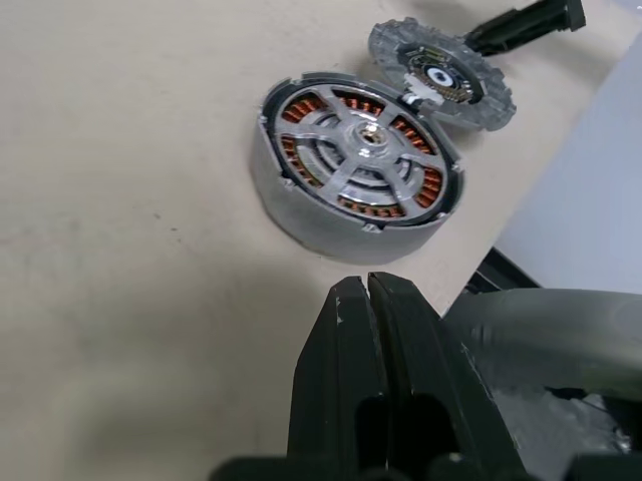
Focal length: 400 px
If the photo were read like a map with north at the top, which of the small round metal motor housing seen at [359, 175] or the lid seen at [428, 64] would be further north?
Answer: the lid
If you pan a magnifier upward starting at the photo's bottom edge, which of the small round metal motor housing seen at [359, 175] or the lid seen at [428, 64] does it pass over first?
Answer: the small round metal motor housing
